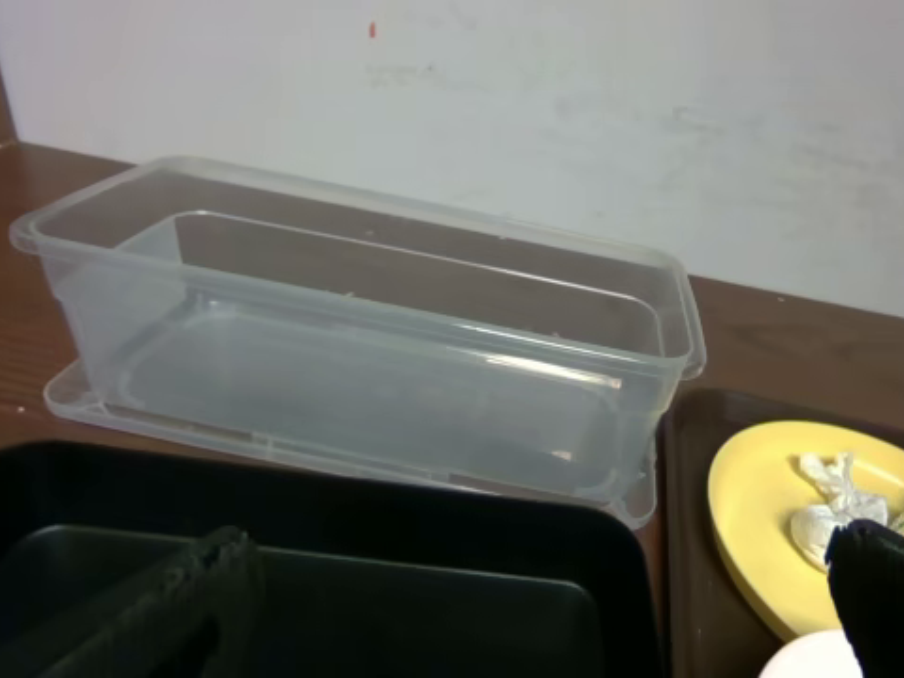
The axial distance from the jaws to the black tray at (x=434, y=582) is 12.5 cm.
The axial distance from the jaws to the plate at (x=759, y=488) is 21.0 cm.
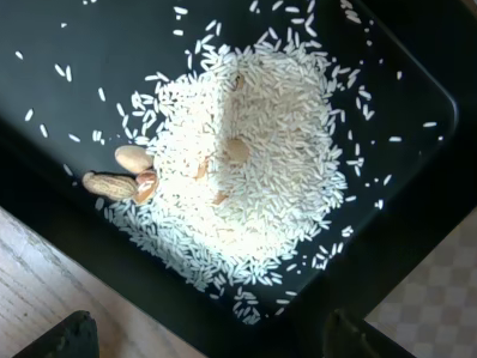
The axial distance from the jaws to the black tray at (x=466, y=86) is 12.2 cm.
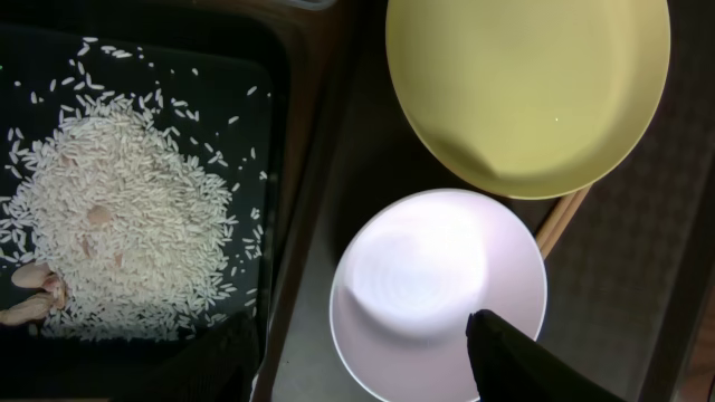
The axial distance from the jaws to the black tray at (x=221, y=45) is 14.7 cm.
